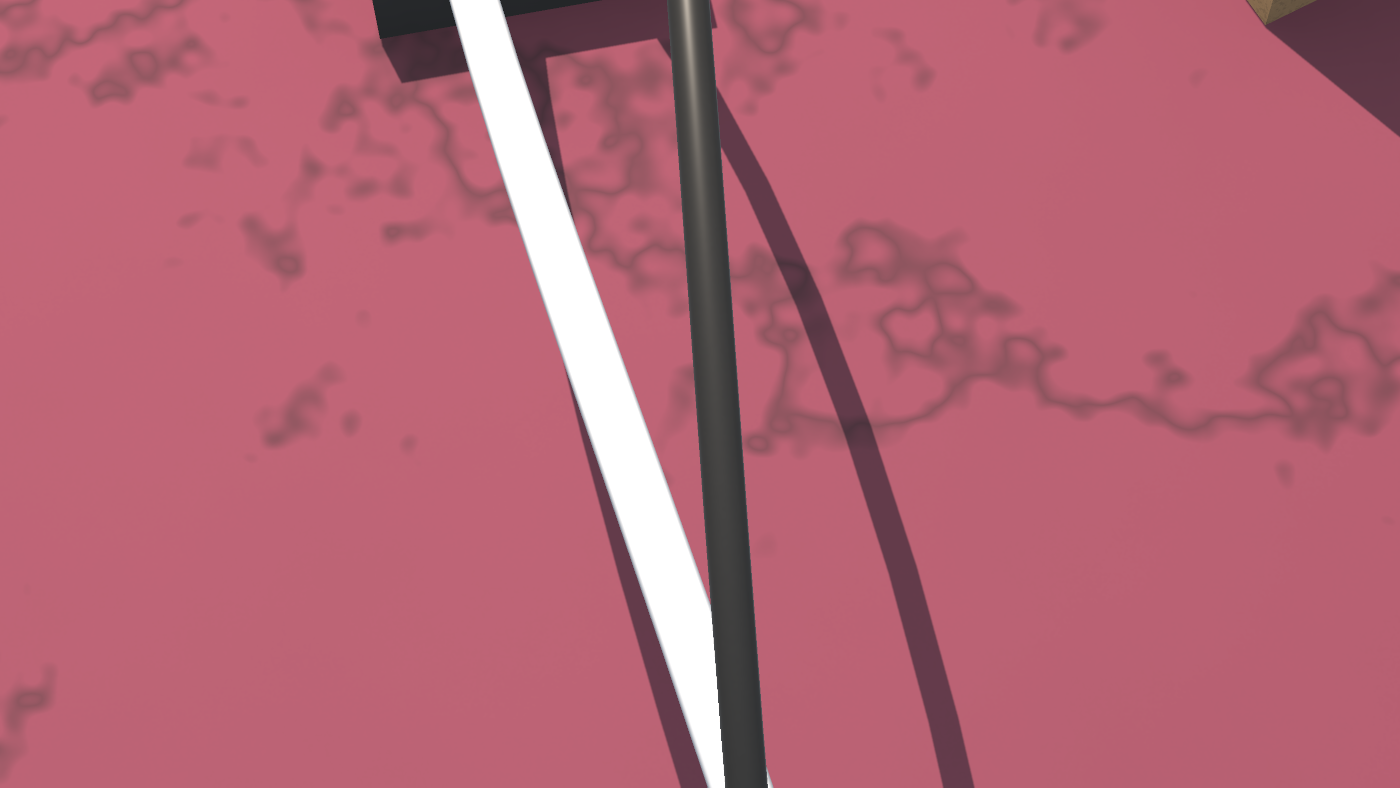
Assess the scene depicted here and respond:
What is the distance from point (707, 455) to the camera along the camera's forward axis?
33.3cm

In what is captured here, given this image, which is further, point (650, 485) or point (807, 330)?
point (807, 330)

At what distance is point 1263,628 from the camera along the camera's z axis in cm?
58.4

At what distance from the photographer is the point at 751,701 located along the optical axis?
337 mm

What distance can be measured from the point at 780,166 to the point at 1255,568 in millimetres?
131

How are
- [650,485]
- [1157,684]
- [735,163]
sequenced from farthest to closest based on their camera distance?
[735,163] > [1157,684] > [650,485]

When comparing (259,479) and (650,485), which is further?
(259,479)

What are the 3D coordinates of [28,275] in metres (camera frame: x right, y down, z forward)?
(-0.140, -0.025, 0.620)

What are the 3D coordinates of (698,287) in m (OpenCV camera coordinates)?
(0.000, -0.012, 0.333)

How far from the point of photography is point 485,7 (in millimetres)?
481

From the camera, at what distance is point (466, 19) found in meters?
0.48

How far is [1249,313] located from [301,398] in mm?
196

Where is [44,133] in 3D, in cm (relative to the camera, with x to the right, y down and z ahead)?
(-14.0, -5.6, 63.4)

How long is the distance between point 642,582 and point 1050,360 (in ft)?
0.76

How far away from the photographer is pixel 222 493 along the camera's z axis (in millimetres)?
599

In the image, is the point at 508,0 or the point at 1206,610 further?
the point at 508,0

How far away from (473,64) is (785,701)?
0.540 feet

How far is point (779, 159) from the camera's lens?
2.067 feet

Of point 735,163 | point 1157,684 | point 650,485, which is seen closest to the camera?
point 650,485

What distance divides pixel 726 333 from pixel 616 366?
83 mm

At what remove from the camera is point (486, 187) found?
628mm

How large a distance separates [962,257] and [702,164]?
0.29 metres

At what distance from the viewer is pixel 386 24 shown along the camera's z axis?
2.089 feet
